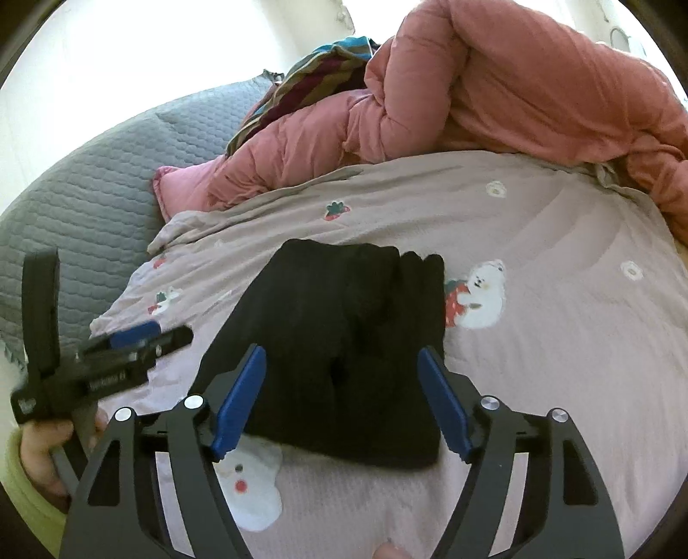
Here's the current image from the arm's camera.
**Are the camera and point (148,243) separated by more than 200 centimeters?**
no

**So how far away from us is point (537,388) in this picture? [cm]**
14.8 centimeters

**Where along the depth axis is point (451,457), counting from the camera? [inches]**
5.4 inches

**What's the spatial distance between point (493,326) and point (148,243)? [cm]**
103.0 centimeters

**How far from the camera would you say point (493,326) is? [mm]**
211 millimeters

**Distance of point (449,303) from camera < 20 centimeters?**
no

